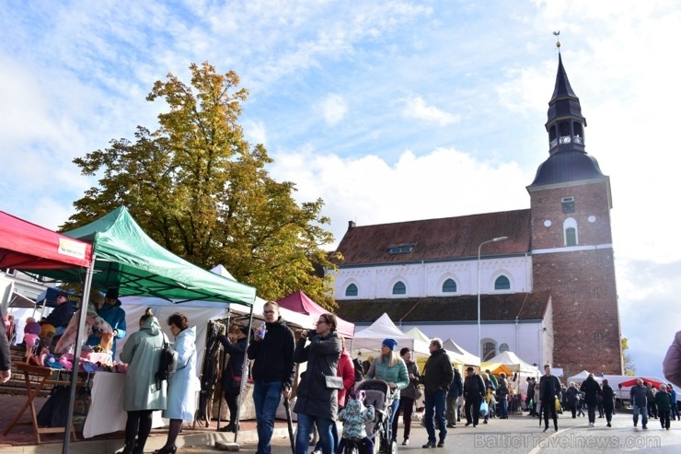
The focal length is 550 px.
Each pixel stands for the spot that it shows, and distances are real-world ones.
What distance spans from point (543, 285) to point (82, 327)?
39.8 m

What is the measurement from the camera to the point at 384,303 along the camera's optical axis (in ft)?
154

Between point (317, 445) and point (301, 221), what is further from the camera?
point (301, 221)

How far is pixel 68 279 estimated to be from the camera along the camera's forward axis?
9594 mm

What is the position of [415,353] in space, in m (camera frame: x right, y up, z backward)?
(3.01, -5.05, -22.02)

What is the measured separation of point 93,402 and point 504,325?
36.2 metres

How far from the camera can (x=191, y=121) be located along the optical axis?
757 inches

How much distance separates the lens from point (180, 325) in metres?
7.26

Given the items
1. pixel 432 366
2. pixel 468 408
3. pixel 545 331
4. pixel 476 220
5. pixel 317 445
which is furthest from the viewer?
pixel 476 220

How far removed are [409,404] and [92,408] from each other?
5597 millimetres

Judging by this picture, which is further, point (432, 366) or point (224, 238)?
point (224, 238)

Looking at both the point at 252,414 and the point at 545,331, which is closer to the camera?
the point at 252,414

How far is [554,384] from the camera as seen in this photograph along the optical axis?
1361cm

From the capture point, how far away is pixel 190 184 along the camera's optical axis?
18469 mm

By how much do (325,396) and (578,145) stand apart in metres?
42.8

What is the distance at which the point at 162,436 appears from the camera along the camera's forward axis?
7.98 metres

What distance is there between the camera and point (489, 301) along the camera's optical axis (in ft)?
140

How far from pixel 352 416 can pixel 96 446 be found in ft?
10.7

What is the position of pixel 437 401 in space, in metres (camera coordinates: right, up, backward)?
(1.82, -3.28, -10.30)

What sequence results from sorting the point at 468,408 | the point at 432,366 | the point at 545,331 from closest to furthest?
the point at 432,366
the point at 468,408
the point at 545,331

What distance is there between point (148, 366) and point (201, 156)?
12718 millimetres

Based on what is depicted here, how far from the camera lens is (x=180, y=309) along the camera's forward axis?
1163cm

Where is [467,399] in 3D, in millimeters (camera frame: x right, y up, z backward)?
(4047, -5464, -17438)
